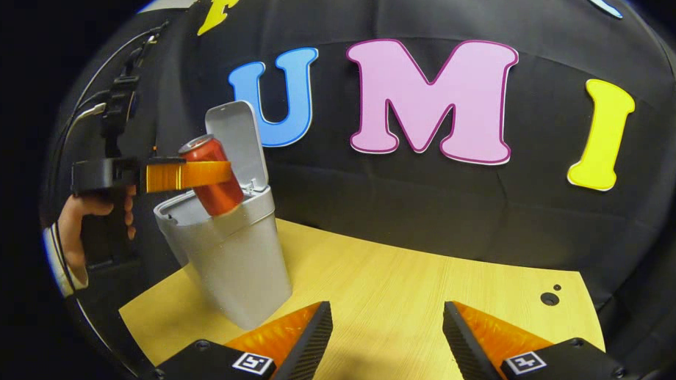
Prompt: Along the viewing direction, how far away is the table at (x=386, y=290)?
(A) 914mm (B) 489mm
Response: B

Prompt: What's the distance to the spot at pixel (x=235, y=228) from the camera position?
(A) 169mm (B) 353mm (C) 735mm
Response: B

Prompt: Work out how far the raised lid at (x=239, y=136) is from the camera's viewpoint.
(A) 427mm (B) 731mm
Response: A

Prompt: Checking: how far is the spot at pixel (x=415, y=292) from my camera right now?
(A) 469mm (B) 1411mm (C) 814mm
Response: A

